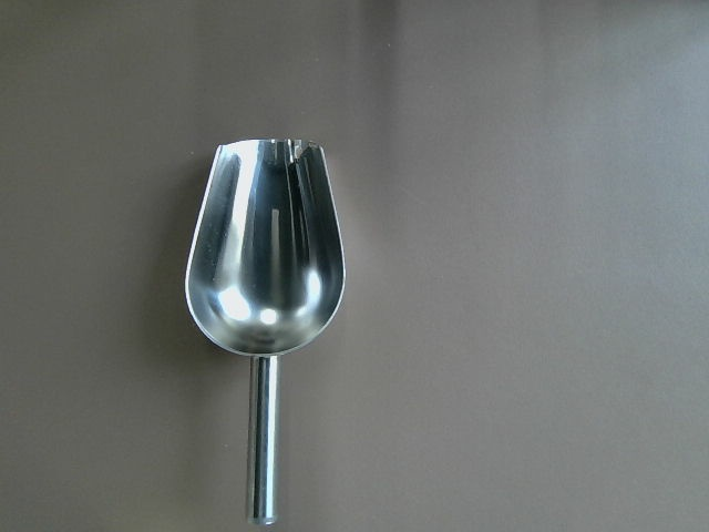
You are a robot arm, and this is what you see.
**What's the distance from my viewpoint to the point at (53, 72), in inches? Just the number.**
14.2

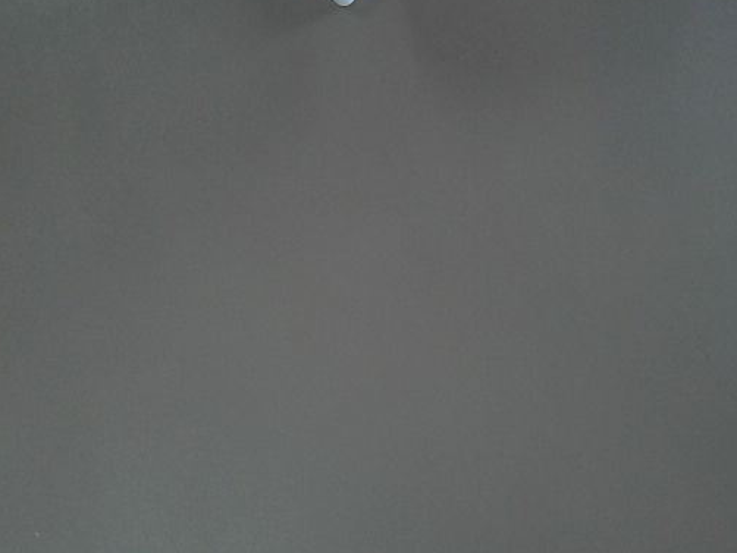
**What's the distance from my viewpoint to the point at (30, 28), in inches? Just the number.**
11.6

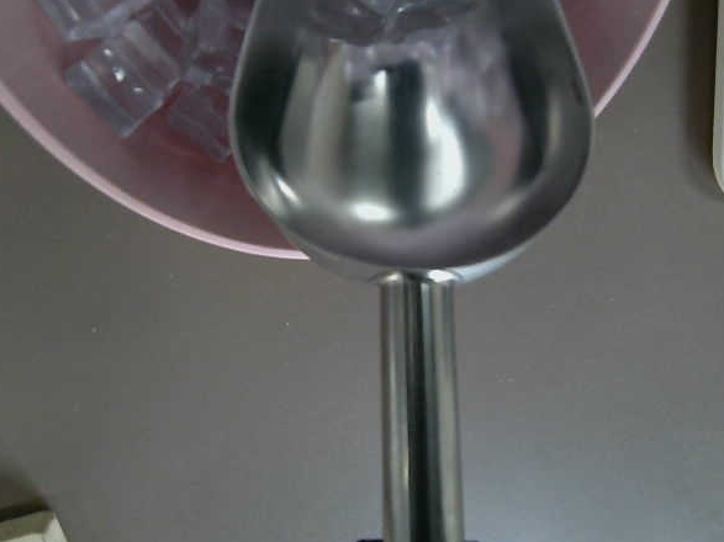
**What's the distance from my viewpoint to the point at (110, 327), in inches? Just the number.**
9.9

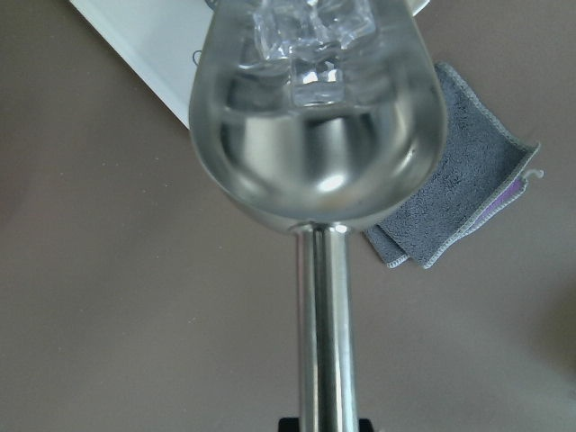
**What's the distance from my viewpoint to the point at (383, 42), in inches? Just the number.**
6.3

